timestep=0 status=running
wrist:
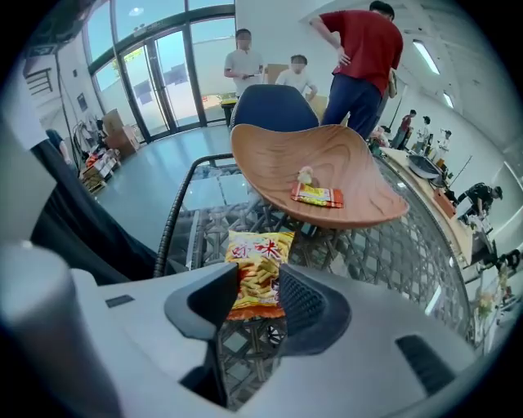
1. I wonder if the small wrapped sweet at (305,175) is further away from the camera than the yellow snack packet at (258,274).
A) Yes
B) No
A) Yes
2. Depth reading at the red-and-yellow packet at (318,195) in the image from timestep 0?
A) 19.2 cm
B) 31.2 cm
A) 19.2 cm
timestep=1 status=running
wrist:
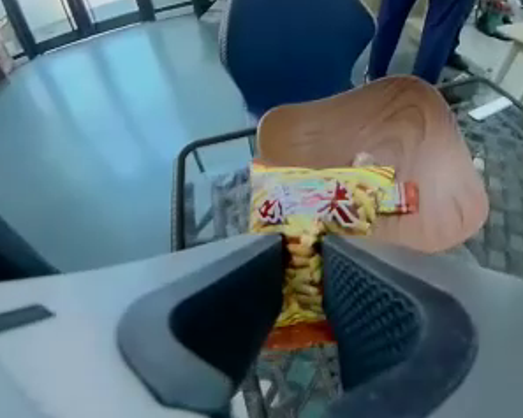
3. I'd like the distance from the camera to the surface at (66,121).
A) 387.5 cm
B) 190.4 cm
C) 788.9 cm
B) 190.4 cm
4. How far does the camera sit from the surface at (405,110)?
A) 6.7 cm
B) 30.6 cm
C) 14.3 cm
B) 30.6 cm
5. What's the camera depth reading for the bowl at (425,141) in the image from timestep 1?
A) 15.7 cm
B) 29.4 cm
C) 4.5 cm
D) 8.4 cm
B) 29.4 cm
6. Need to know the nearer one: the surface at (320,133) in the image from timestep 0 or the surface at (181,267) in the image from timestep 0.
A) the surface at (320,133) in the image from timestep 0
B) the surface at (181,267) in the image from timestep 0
B) the surface at (181,267) in the image from timestep 0
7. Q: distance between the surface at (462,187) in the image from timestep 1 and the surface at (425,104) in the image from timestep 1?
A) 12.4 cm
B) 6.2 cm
A) 12.4 cm
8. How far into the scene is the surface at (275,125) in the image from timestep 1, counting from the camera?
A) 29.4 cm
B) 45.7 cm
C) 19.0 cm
A) 29.4 cm
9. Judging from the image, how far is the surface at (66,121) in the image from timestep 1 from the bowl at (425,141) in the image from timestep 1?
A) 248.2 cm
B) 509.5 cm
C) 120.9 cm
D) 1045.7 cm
A) 248.2 cm
